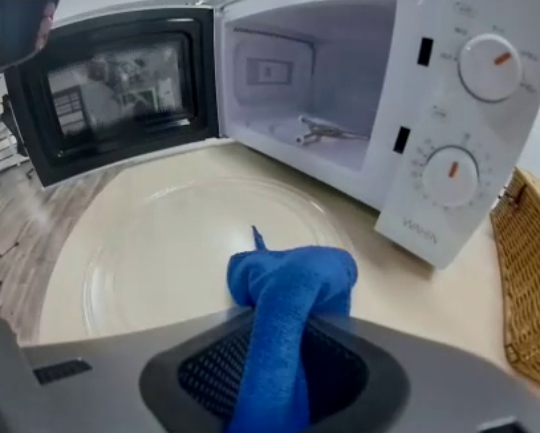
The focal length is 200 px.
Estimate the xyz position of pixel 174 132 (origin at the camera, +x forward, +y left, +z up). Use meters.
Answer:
(0.329, 0.175, 0.152)

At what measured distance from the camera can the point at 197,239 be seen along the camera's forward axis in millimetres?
199

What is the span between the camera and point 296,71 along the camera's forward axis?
1.379ft

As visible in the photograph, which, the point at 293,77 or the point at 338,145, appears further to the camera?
the point at 293,77

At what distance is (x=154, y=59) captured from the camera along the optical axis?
0.247m

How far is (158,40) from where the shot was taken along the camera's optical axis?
9.02 inches

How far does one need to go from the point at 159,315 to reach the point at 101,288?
0.227 ft

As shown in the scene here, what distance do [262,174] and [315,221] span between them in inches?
4.71

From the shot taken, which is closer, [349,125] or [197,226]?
[197,226]

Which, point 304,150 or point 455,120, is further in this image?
point 304,150

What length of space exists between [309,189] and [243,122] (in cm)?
20.0

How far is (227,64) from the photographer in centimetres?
29.8

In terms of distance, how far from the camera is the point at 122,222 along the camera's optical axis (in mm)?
213

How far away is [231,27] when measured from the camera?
10.14 inches

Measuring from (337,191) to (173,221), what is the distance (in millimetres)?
214

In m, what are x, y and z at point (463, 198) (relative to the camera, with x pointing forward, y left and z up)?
(0.117, -0.150, 0.013)

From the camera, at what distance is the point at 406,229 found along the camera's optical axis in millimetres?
161
